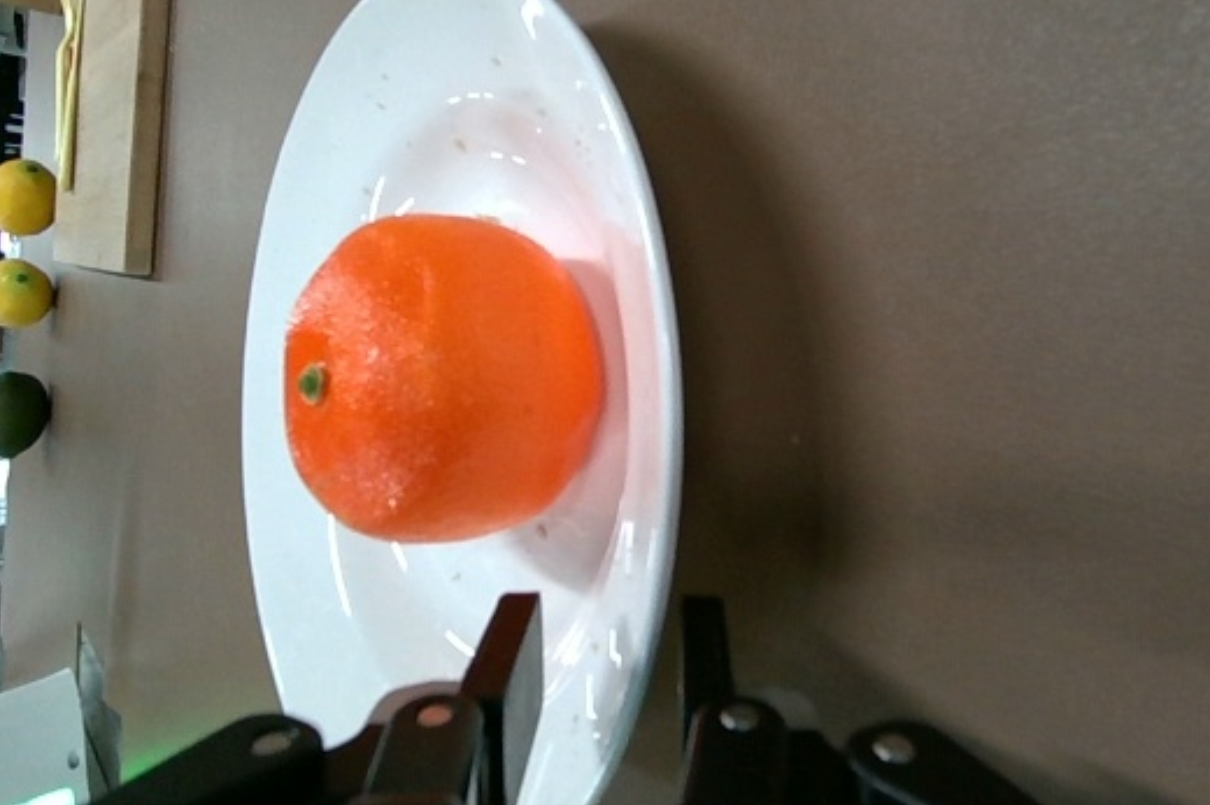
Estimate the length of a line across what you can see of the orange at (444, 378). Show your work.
True size ≈ 6.8 cm
Opposite edges: (444, 217), (444, 540)
Size in pixels = 540 - 217 = 323 px
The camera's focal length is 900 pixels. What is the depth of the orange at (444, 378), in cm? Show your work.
Depth = focal length · true size / size in pixels = 900 · 6.8 / 323 = 18.9 cm
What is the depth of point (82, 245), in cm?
69.4
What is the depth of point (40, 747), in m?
0.627
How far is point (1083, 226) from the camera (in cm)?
13.4
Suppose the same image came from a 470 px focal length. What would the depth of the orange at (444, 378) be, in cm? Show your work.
Depth = focal length · true size / size in pixels = 470 · 6.8 / 323 = 9.9 cm
